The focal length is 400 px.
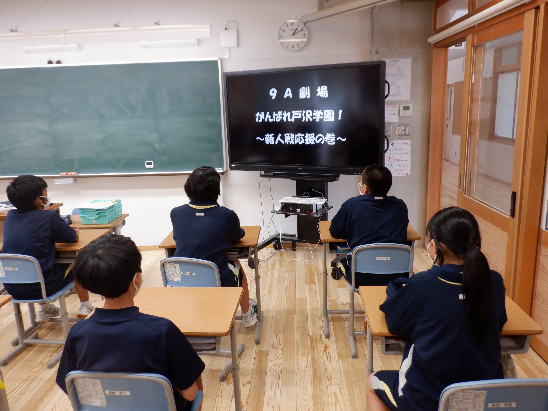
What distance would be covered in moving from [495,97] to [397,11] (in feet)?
5.41

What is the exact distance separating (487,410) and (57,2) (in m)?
5.01

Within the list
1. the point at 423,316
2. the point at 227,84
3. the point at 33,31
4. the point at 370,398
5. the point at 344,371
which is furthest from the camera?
the point at 227,84

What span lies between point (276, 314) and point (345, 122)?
1879mm

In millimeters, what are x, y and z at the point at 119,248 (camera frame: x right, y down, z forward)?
(-504, 140, 1324)

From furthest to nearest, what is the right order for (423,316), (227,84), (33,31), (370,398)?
1. (227,84)
2. (33,31)
3. (370,398)
4. (423,316)

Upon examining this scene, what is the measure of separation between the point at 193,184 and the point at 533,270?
2.21 metres

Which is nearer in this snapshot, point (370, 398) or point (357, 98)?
point (370, 398)

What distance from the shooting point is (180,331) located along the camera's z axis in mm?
1331

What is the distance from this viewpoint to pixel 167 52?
4336 millimetres

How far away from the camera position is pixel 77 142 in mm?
4512

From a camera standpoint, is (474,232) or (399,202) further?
(399,202)

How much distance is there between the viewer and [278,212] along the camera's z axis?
13.8 feet

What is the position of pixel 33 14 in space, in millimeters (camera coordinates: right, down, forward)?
(-2531, -2019, 4270)

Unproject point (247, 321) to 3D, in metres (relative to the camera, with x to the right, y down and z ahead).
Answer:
(-0.19, 0.85, 2.96)

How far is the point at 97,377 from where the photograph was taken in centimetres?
126

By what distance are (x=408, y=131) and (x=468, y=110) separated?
37.8 inches

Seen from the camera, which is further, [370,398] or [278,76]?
[278,76]

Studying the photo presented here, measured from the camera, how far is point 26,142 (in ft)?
14.9

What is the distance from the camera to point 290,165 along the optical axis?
415cm

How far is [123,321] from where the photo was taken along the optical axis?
127 centimetres

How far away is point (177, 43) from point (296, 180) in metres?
1.90

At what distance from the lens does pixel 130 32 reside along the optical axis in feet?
11.2
